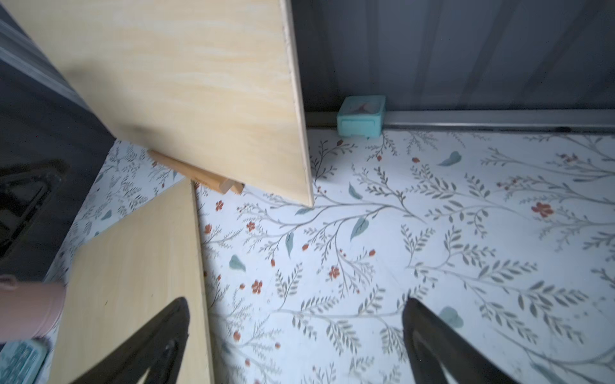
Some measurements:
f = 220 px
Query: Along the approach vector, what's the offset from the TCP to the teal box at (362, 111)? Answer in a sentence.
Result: The along-axis distance from the fingertips to the teal box at (362, 111) works out to 9.7 in.
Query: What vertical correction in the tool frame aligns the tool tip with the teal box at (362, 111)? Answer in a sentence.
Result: The TCP, moving up or down in the gripper's own frame to center on the teal box at (362, 111), needs to go 1.8 in up.
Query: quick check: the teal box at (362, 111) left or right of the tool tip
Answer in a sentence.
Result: The teal box at (362, 111) lies to the gripper's right.
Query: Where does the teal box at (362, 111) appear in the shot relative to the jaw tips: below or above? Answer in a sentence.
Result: The teal box at (362, 111) appears above the jaw tips in the shot.
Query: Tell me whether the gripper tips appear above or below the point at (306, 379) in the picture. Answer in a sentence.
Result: In the picture, the gripper tips are above the point at (306, 379).
